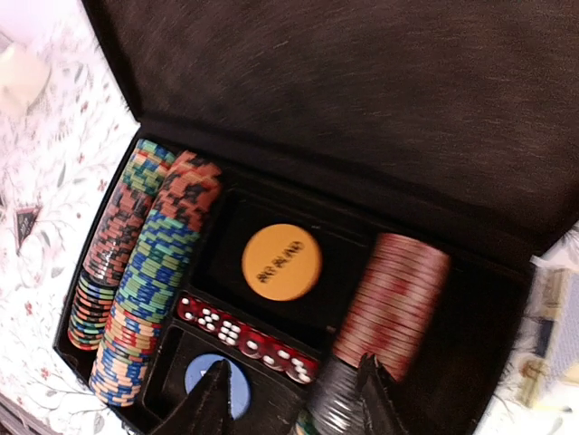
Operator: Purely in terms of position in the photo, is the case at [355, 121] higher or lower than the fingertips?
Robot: higher
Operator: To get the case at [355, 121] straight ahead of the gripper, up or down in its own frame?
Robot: up
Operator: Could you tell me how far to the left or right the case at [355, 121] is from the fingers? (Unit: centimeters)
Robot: right by 3.0 centimeters
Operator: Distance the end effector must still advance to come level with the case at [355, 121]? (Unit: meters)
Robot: approximately 0.086 meters
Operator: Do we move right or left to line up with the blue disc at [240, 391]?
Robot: left
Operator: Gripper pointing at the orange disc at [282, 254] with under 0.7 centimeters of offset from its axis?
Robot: no
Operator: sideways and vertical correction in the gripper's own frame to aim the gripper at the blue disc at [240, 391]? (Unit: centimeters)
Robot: left by 3.4 centimeters, then down by 8.8 centimeters
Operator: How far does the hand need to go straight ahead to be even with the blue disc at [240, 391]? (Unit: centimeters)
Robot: approximately 4.7 centimeters
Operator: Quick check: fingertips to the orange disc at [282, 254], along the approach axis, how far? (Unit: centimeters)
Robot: approximately 10.1 centimeters
